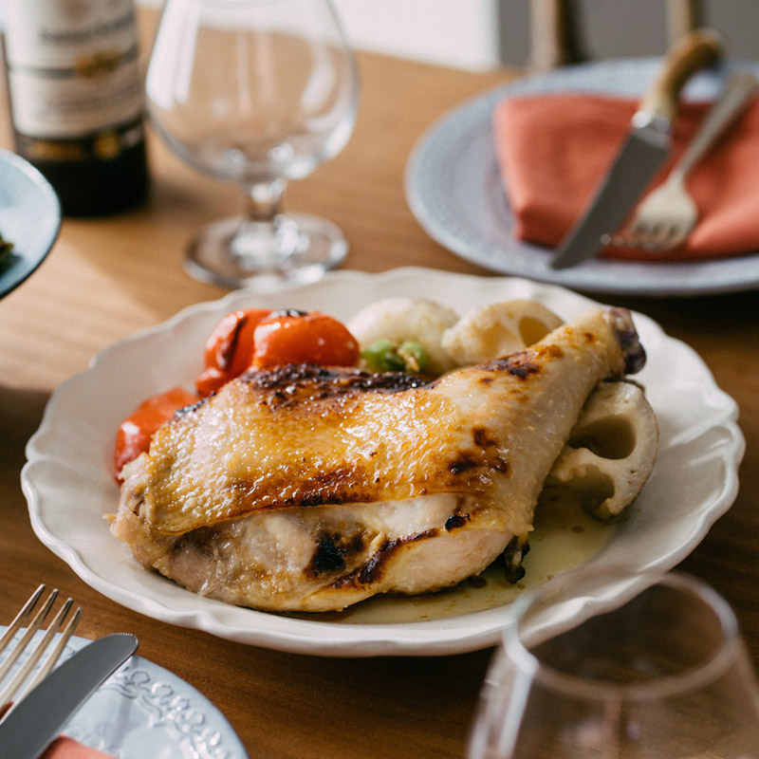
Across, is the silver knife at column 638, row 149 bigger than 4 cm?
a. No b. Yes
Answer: a
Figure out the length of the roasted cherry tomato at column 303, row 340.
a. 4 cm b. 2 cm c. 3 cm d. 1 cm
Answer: a
